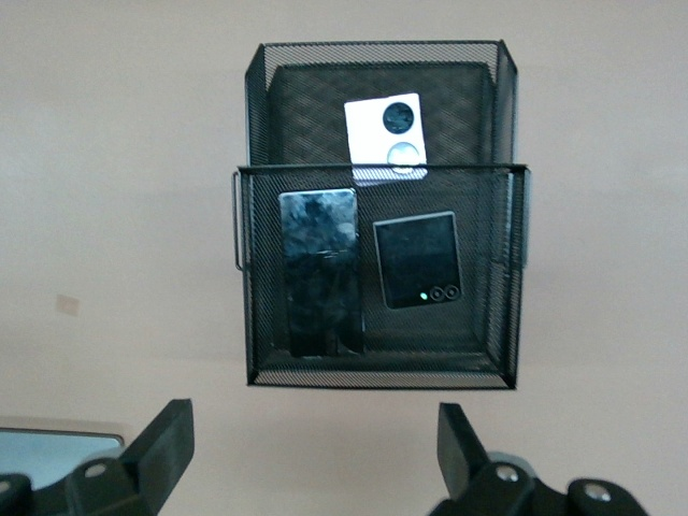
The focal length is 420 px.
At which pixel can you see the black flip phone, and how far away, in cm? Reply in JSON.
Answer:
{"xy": [417, 259], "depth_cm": 38.5}

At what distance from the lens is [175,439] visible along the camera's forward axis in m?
0.135

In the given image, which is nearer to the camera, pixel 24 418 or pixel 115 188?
pixel 115 188

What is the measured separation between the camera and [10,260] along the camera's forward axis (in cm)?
53.7

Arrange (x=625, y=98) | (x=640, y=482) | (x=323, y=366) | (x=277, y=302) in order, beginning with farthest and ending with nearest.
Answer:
(x=640, y=482) > (x=625, y=98) > (x=277, y=302) > (x=323, y=366)

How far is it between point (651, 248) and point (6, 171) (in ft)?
2.656

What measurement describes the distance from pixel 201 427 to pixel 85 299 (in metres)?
0.227

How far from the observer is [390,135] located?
0.417 metres

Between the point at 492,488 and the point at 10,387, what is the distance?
0.682 metres

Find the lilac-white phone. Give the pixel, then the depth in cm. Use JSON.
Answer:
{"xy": [386, 134], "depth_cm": 41.7}

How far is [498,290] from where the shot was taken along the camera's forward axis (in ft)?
1.354

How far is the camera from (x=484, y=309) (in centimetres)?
47.3

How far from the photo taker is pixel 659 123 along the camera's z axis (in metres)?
0.484

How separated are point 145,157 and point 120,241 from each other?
11.1 cm

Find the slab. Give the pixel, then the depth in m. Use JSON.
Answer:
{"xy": [319, 272], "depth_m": 0.413}

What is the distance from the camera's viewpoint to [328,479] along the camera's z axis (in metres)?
0.554

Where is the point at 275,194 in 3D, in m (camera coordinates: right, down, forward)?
(-0.066, -0.061, 0.389)

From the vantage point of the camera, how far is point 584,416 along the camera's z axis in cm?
52.9

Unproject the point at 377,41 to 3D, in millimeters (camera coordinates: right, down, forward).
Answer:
(35, -248, 469)

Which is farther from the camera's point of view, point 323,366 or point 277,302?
point 277,302
